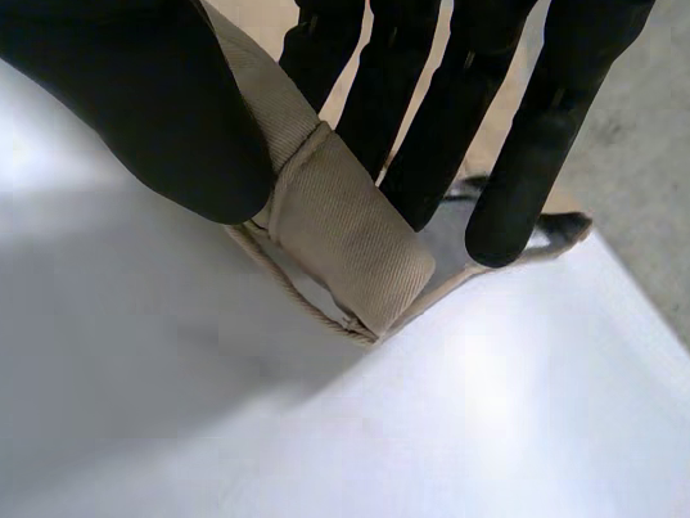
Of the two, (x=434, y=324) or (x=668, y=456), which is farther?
(x=668, y=456)

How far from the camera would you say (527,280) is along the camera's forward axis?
325 millimetres

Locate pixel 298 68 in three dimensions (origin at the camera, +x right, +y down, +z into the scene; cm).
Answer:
(-1.2, -5.0, 13.2)

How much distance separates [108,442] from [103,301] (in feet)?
0.116

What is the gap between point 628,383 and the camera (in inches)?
13.76

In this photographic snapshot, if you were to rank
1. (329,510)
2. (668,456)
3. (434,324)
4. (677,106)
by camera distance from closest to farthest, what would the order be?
(329,510)
(434,324)
(668,456)
(677,106)

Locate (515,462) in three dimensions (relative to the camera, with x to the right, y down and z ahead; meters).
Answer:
(0.069, 0.082, 0.207)

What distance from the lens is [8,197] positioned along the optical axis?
125 millimetres

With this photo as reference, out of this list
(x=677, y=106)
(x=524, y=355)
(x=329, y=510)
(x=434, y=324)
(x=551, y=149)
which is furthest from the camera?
(x=677, y=106)

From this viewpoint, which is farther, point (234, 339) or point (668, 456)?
point (668, 456)

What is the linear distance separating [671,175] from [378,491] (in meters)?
0.503

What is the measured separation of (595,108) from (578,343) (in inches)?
12.49

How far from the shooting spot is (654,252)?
1.762ft

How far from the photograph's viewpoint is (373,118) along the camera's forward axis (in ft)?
0.451

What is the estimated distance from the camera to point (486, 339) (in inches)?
9.65

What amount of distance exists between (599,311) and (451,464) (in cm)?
26.6

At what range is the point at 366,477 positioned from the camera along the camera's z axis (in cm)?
15.2

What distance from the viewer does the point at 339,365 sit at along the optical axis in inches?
6.70

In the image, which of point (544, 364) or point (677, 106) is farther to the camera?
point (677, 106)

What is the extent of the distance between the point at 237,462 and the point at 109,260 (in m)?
0.062

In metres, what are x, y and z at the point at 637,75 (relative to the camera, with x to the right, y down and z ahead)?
(0.293, -0.184, 0.502)

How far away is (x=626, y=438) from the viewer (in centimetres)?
29.3

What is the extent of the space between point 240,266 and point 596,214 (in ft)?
1.649
